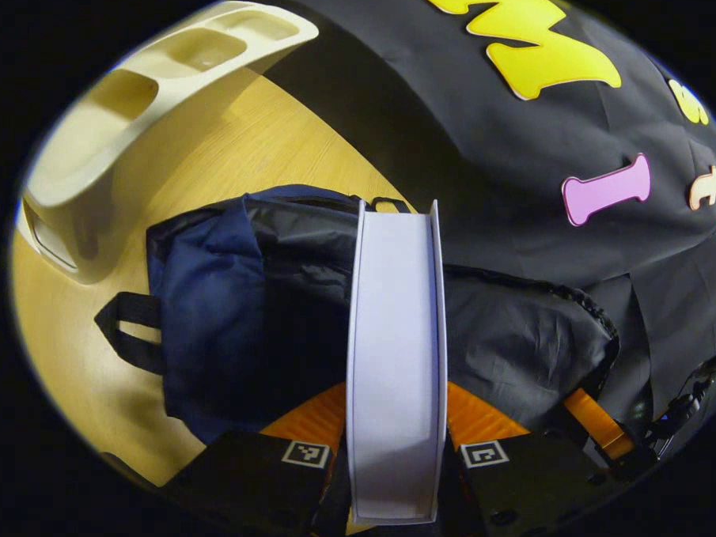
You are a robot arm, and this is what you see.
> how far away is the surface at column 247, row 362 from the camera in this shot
About 17.0 cm from the camera.
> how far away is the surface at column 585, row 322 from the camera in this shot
About 14.8 cm from the camera.
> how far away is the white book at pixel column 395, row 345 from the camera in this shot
About 10.3 cm from the camera.
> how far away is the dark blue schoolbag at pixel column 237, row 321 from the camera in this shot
About 17.9 cm from the camera.
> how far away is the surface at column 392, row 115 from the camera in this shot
About 36.1 cm from the camera.
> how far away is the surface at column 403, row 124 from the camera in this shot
About 37.6 cm from the camera.
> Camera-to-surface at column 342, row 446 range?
Approximately 8.3 cm.
